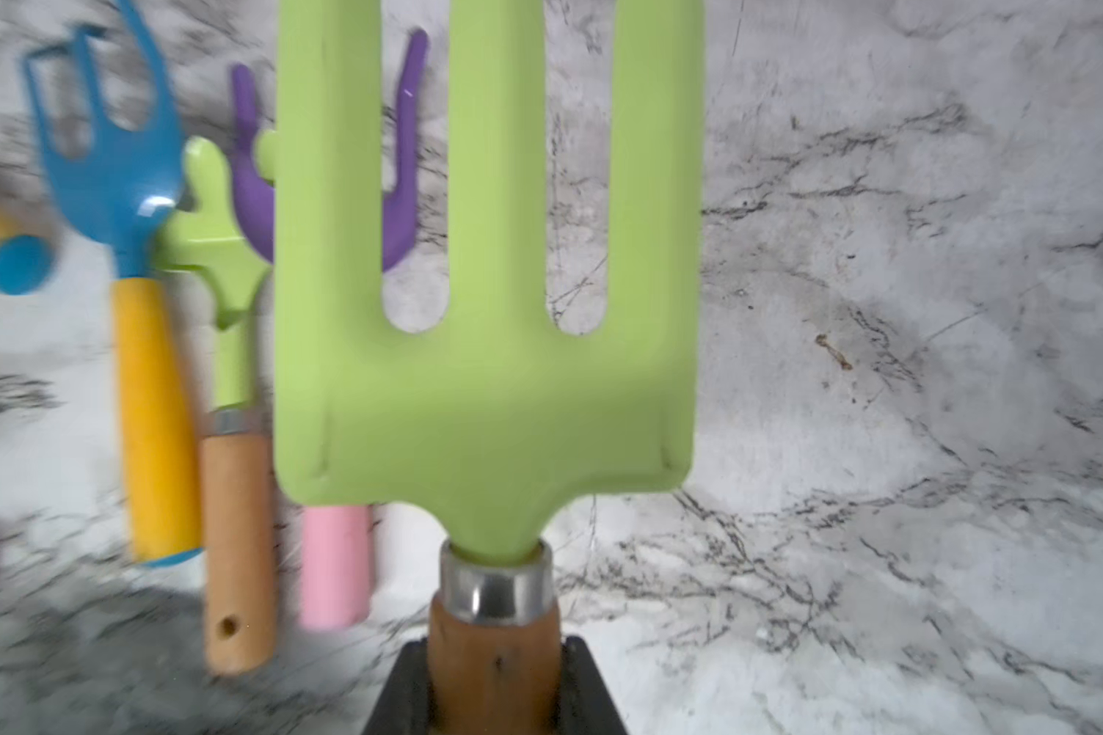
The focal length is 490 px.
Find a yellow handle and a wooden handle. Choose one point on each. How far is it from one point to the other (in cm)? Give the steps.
Yellow handle: at (158, 425), depth ≈ 18.5 cm
Wooden handle: at (495, 670), depth ≈ 6.8 cm
Gap in the image plane ≈ 12.8 cm
Depth gap = 18.5 - 6.8 = 11.7 cm
Distance = sqrt(gap in the image plane^2 + depth gap^2) = sqrt(12.8^2 + 11.7^2) = 17.3 cm
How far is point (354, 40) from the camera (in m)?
0.075
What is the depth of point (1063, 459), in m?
0.205
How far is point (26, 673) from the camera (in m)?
0.198
